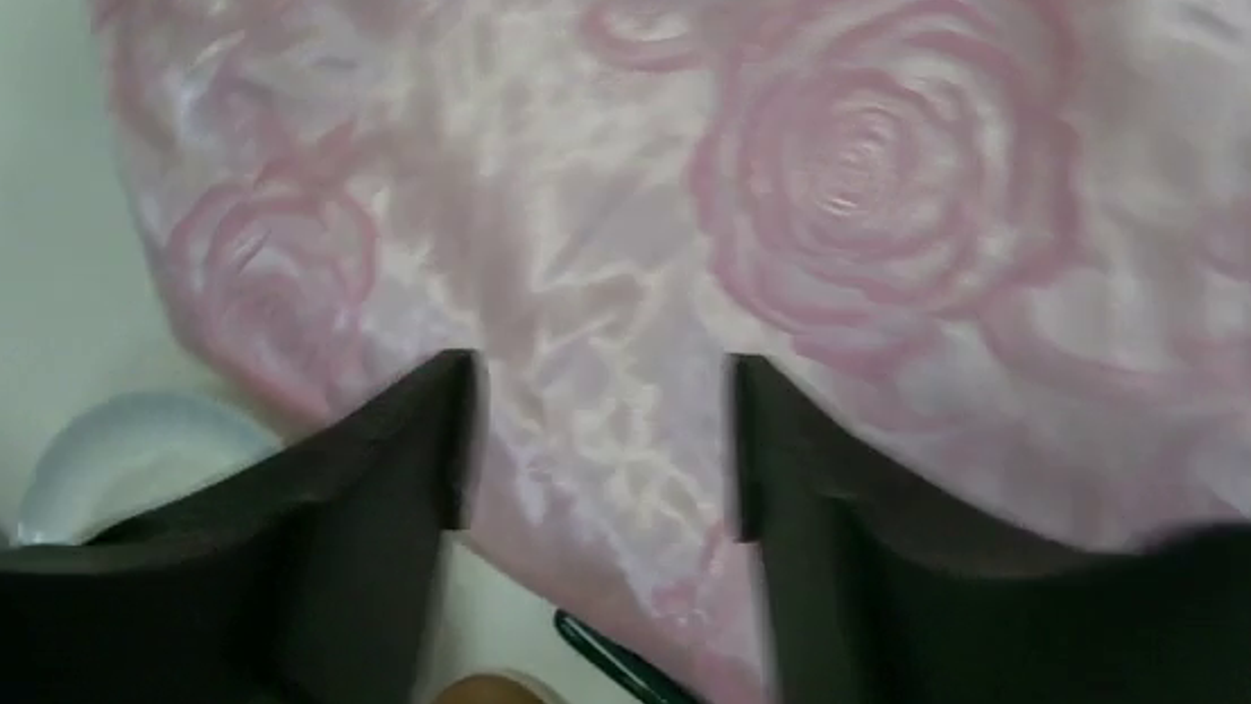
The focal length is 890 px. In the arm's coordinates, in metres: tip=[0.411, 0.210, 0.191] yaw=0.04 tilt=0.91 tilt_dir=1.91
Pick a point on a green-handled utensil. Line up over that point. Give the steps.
Green-handled utensil: pixel (668, 700)
Going straight down, the gripper lands at: (795, 306)
Offset right in the picture: about -0.046 m
Offset up in the picture: about -0.145 m
Picture right, in the arm's axes = (cos(yaw), sin(yaw)) = (cos(0.04), sin(0.04)) = (0.999, 0.040)
Picture up, in the arm's axes = (-sin(yaw), cos(yaw)) = (-0.040, 0.999)
Move = offset right * picture right + offset up * picture up = -0.046 * (0.999, 0.040) + (-0.145) * (-0.040, 0.999) = (-0.040, -0.147) m
Goal = tip + move = (0.411, 0.210) + (-0.040, -0.147) = (0.371, 0.063) m
Length of the move = sqrt((-0.040)^2 + (-0.147)^2) = 0.152 m
Lined up before moving (within 0.02 m)? 0.152 >= 0.02, so no
